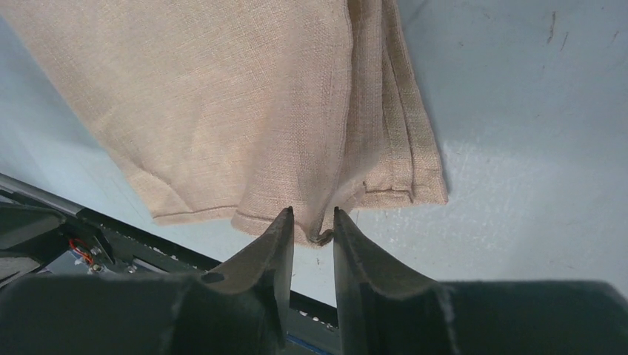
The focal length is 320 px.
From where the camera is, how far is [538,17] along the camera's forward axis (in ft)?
0.36

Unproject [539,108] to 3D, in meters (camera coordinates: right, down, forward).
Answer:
(0.087, -0.027, 0.124)

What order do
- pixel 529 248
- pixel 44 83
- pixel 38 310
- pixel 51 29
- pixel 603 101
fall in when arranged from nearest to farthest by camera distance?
pixel 38 310
pixel 603 101
pixel 529 248
pixel 51 29
pixel 44 83

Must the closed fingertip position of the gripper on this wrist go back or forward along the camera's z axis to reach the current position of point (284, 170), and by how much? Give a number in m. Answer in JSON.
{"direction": "forward", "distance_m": 0.023}

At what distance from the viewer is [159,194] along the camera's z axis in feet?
0.91

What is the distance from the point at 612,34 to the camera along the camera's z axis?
103 mm

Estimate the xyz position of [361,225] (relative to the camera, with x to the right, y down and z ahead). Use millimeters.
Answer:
(28, 30, 205)

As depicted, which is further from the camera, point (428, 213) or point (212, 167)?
point (212, 167)

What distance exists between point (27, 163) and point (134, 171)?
24.6 cm

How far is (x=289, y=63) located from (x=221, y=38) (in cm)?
4.6

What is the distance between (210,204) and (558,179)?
0.741 ft

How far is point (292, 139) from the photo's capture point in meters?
0.16

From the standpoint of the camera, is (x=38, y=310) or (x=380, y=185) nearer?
(x=38, y=310)

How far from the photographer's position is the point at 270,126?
170mm

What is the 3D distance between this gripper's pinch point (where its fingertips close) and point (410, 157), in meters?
0.06

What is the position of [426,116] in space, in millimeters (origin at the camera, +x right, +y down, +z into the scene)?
(50, -28, 145)

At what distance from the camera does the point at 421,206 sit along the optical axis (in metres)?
0.18

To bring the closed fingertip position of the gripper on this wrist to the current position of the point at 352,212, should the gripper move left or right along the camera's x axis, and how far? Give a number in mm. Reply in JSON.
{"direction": "right", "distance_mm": 24}

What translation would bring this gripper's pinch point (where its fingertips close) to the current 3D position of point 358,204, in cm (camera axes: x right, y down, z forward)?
(2.6, -0.1, 3.8)

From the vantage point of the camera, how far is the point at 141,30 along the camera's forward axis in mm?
188

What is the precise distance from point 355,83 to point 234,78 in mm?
77

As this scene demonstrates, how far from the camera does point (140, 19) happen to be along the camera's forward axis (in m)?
0.18

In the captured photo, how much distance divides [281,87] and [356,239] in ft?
0.29

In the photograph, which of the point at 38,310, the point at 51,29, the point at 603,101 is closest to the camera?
the point at 38,310

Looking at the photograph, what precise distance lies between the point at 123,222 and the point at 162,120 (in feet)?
0.77

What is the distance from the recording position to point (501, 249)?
0.17 metres

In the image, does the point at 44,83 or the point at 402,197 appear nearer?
the point at 402,197
